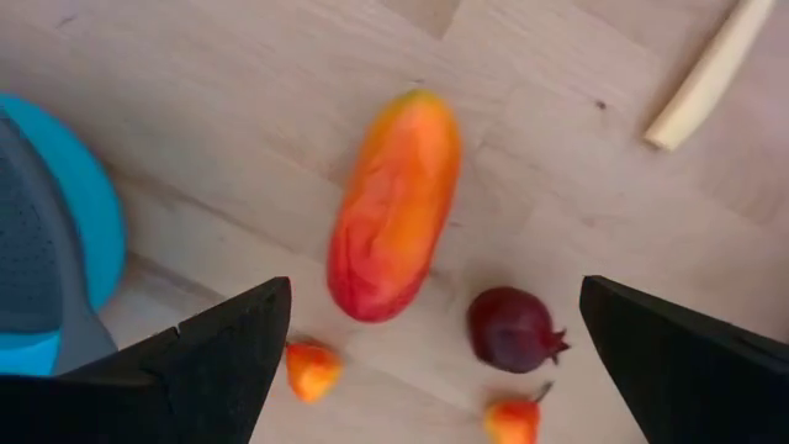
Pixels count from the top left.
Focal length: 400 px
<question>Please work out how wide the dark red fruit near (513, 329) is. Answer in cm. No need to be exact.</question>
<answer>Roughly 4 cm.</answer>
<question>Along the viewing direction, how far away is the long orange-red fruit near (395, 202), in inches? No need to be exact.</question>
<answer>I'd say 7 in.</answer>
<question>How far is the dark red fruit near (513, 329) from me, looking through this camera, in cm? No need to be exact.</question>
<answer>Roughly 21 cm from the viewpoint.</answer>
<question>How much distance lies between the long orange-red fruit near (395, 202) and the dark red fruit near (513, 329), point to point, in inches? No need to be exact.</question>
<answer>Close to 4 in.</answer>
